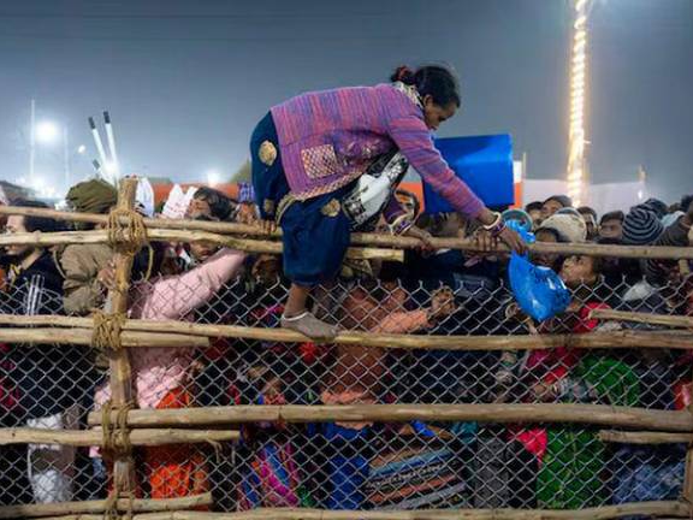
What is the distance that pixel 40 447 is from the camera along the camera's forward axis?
3324 mm

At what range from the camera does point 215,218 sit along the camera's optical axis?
15.9ft

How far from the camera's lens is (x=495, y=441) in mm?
3203

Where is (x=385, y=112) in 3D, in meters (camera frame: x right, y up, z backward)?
(0.19, 0.70, -2.77)

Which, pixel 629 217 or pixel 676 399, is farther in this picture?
pixel 629 217

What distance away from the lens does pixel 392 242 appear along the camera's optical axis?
3.03 meters

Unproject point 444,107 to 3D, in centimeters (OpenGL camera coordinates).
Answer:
(49, 76, -288)

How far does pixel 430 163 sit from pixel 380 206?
1.32ft

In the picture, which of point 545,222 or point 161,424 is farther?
point 545,222

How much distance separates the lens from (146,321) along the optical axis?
3075 mm

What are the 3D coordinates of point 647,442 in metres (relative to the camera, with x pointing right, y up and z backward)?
(1.61, -0.97, -3.06)

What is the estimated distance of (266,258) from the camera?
3.34 meters

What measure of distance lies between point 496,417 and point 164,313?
189cm

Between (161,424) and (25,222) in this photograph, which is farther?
(25,222)

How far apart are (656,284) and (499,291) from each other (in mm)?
1048

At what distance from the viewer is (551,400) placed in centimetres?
323

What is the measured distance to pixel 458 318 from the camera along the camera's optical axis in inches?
130

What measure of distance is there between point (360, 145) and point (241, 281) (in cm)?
109

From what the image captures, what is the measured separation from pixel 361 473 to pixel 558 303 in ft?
4.75

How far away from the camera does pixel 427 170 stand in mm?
2719

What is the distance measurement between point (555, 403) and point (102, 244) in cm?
268
